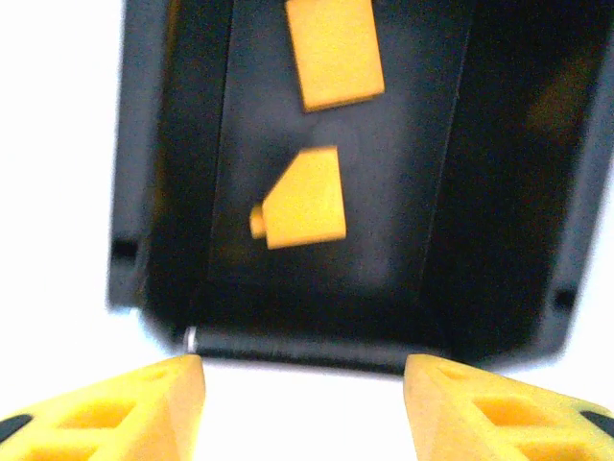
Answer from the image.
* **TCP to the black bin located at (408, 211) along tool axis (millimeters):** 88
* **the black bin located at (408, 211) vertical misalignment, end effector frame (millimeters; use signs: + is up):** 6
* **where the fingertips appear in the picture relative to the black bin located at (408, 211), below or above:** below
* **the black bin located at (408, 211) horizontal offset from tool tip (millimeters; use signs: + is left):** -47
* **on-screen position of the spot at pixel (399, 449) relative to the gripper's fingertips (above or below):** below
